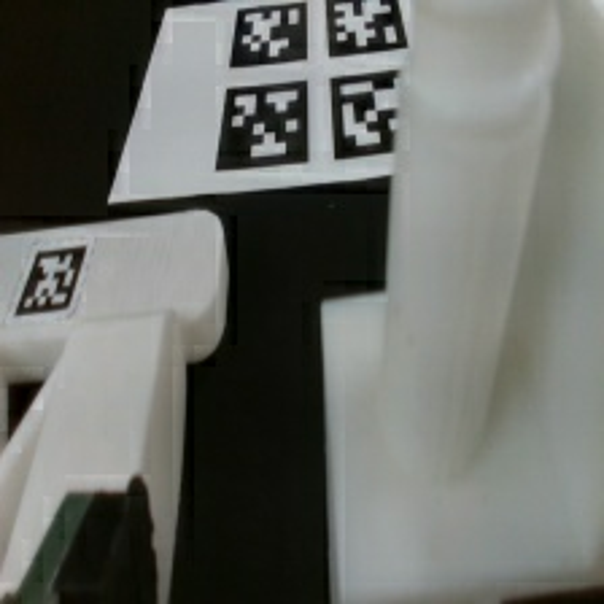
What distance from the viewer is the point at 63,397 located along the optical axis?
0.124m

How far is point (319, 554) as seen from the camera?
129 millimetres

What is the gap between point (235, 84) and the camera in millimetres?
254

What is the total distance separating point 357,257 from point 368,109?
0.070 meters

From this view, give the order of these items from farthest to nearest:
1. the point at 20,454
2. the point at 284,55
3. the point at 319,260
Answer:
the point at 284,55, the point at 319,260, the point at 20,454

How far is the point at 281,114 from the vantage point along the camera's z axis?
236 mm

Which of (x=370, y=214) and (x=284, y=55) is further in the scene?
(x=284, y=55)

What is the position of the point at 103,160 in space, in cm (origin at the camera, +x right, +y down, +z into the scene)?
(-10.8, -4.1, 22.9)

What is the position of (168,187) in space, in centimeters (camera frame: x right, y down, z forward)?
(-6.9, -3.1, 21.4)

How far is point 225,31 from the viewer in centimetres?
28.7

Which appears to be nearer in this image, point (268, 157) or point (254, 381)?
point (254, 381)

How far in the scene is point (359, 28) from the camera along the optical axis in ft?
0.898

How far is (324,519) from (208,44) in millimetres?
209

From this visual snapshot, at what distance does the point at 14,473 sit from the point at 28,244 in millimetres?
63

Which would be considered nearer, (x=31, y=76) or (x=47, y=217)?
(x=47, y=217)

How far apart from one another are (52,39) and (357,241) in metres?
0.248

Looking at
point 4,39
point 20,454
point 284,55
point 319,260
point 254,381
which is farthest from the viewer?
point 4,39

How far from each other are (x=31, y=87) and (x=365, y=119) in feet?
0.698

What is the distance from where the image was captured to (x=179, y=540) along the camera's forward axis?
134 millimetres

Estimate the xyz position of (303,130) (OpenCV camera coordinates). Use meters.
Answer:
(-0.002, -0.050, 0.228)

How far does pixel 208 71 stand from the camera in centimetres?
26.4

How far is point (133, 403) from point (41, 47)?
248 millimetres

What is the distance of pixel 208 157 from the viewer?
22.3 cm
